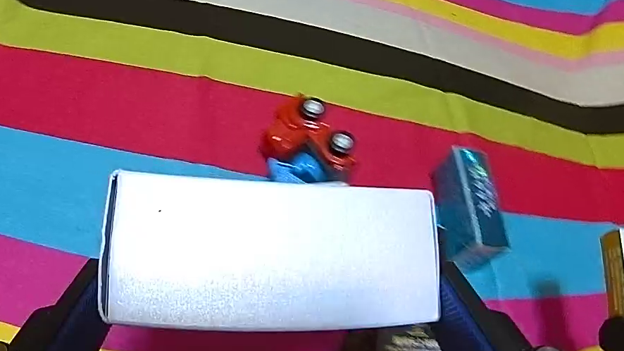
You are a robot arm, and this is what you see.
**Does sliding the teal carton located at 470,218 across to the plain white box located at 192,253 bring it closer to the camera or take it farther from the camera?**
Closer

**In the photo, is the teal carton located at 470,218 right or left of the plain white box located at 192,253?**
Right

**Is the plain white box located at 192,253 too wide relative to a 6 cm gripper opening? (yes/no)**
No

